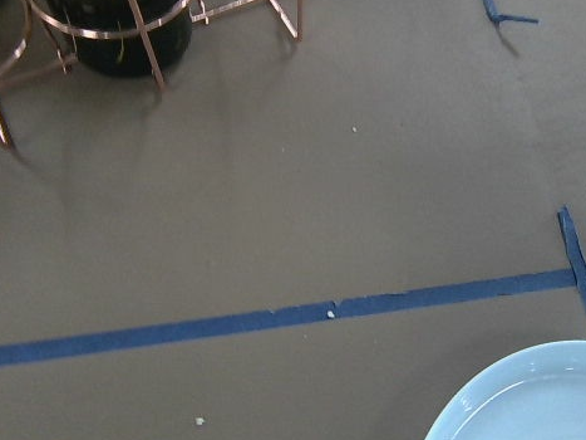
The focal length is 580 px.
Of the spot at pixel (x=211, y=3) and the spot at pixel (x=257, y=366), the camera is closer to the spot at pixel (x=257, y=366).
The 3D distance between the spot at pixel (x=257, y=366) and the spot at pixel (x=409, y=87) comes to 0.184 m.
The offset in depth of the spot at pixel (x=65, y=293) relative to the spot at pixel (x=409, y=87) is -0.052 m.
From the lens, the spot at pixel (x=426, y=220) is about 0.314 m away.
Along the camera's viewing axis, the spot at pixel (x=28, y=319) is 0.289 m out.
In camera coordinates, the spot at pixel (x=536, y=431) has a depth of 0.272 m.
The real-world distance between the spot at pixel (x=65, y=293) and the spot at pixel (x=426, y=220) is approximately 0.187 m.
